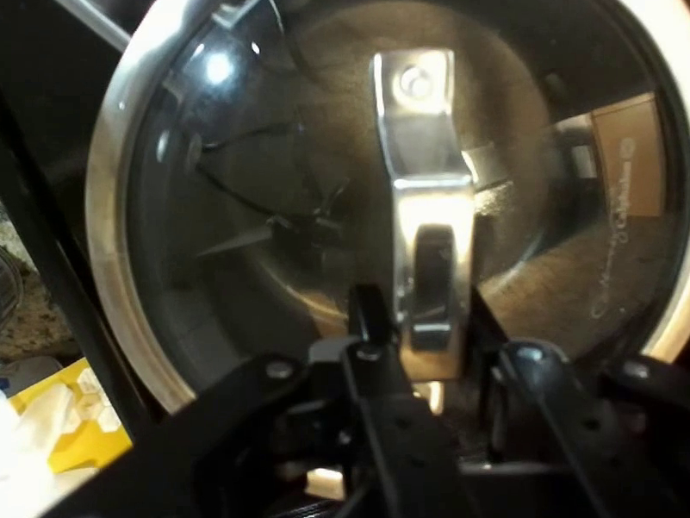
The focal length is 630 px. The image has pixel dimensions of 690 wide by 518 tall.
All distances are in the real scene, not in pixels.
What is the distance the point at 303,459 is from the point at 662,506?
0.06 meters

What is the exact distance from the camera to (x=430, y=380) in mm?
150

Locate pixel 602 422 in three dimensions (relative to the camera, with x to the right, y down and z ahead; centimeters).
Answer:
(4.0, 2.6, 10.2)

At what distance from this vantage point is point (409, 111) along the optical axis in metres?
0.16

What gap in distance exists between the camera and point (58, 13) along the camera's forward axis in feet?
0.90

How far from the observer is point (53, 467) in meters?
0.35

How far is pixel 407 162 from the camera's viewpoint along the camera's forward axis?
0.468 feet

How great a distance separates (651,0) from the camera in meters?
0.17

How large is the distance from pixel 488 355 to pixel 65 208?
0.23m

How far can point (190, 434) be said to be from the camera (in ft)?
0.33

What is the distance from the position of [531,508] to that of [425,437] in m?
0.02

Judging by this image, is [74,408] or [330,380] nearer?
[330,380]

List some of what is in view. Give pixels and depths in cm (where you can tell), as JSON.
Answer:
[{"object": "bent metal grip", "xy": [424, 152], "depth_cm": 14.5}, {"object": "round glass lid", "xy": [301, 183]}]

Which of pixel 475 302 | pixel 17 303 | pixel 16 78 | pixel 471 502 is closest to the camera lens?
pixel 471 502

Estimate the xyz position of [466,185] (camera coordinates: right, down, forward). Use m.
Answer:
(0.026, -0.016, 0.137)

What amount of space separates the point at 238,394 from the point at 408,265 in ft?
0.16

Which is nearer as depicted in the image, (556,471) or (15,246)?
(556,471)

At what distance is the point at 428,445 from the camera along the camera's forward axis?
9.4 centimetres
